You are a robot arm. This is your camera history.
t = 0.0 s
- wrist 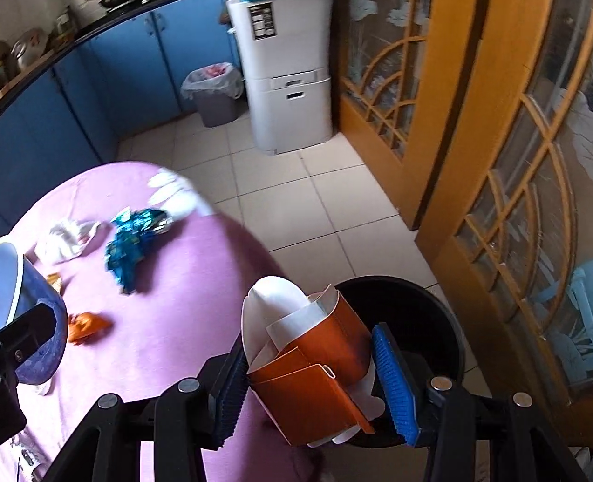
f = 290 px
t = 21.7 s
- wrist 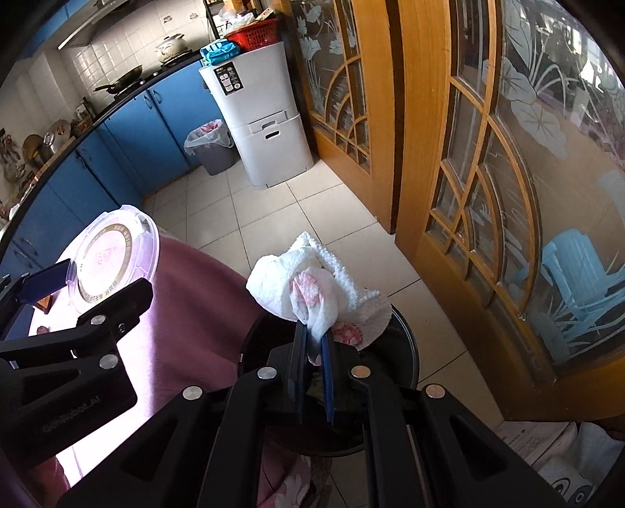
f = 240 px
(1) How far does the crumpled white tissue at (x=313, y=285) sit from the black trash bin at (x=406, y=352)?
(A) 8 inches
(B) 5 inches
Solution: (A) 8 inches
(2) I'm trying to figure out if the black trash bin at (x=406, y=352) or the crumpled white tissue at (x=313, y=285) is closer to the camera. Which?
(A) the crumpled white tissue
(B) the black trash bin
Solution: (A) the crumpled white tissue
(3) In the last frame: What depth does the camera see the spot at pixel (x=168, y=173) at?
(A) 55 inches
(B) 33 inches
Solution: (A) 55 inches
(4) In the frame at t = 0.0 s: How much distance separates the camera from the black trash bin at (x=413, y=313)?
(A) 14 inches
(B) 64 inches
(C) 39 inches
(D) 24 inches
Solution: (A) 14 inches
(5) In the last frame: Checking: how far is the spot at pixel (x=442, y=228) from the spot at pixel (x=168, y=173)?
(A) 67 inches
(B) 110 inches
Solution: (A) 67 inches
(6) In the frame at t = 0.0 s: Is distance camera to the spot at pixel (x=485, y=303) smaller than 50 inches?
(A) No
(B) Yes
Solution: (B) Yes
